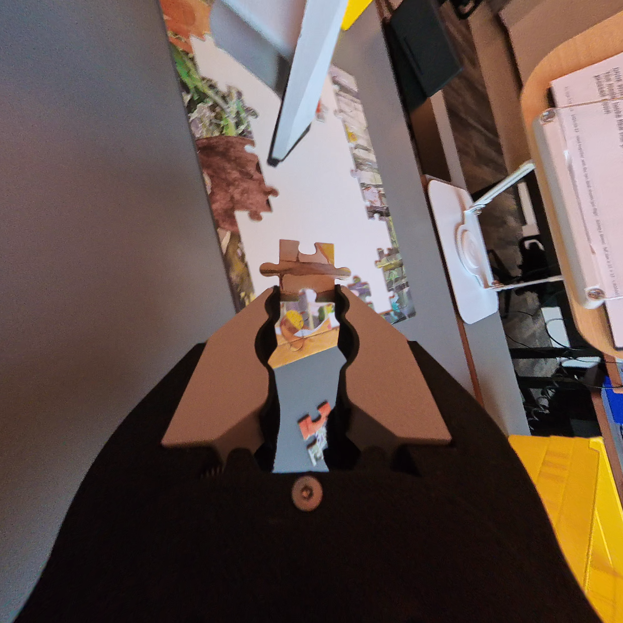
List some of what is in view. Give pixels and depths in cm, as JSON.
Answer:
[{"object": "yellow bin", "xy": [573, 505], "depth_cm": 27.1}, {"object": "puzzle board", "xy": [317, 189], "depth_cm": 24.5}]

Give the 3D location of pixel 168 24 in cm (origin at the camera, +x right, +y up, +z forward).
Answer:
(-10.0, 20.1, 18.3)

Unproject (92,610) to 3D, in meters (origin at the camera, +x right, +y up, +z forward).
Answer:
(-0.032, -0.043, 0.038)

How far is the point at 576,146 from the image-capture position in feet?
0.88

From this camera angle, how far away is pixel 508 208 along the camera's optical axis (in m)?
3.38

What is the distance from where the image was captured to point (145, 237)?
15.2 cm

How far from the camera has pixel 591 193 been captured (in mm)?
266

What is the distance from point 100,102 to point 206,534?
8.48 inches

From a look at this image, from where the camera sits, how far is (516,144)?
3985 mm

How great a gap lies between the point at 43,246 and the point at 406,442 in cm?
17.5

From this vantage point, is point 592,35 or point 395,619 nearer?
point 395,619

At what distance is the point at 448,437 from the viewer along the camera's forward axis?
0.209 ft

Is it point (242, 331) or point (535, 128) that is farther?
point (535, 128)

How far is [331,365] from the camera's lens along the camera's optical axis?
0.721 ft

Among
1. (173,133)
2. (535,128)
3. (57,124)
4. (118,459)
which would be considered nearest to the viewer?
(118,459)

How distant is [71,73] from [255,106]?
119 mm

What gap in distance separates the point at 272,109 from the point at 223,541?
0.28 m

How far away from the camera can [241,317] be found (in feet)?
0.35
